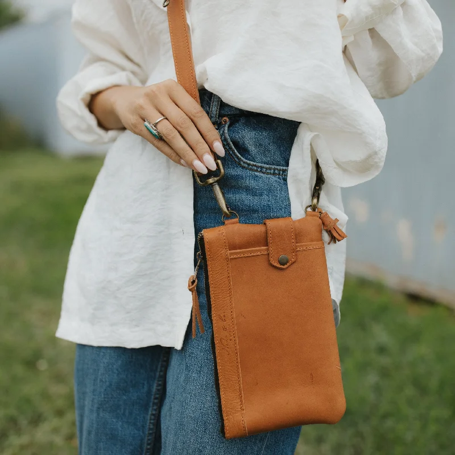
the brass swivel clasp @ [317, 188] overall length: 5.7 cm
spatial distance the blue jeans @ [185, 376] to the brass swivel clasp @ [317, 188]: 24.9 cm
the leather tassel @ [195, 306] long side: 6.5 cm
